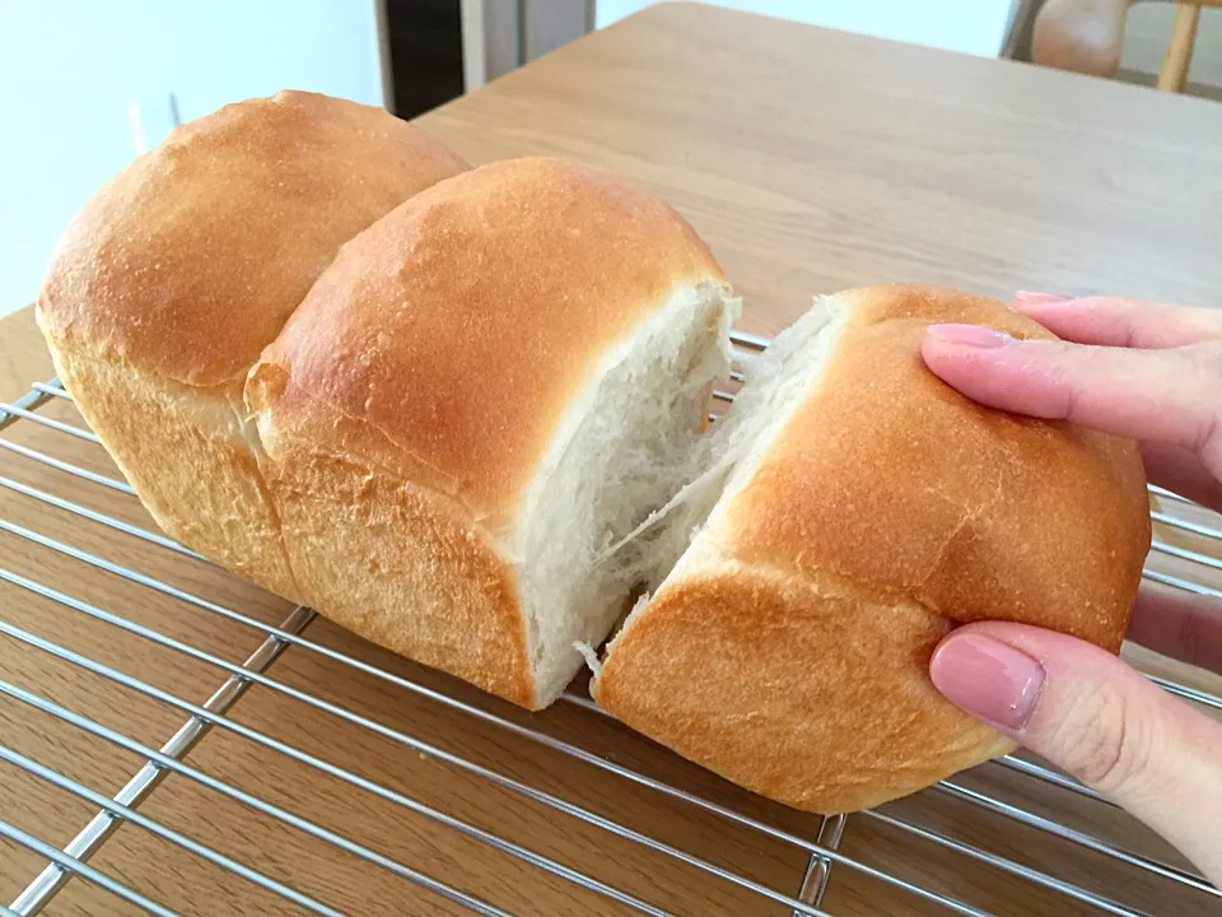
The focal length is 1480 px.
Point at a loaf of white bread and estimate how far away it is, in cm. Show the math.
Location: (573, 445)
Endpoints: (61, 254), (1115, 643)
Size in the image = √((1115 - 61)² + (643 - 254)²) = 1123 px
Physical size ≈ 18.5 cm
Depth = focal length · physical size / size in the image = 1480 · 18.5 / 1123 = 24.4 cm
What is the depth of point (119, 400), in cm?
26.6
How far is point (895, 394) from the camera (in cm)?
23.1
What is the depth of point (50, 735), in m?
0.263
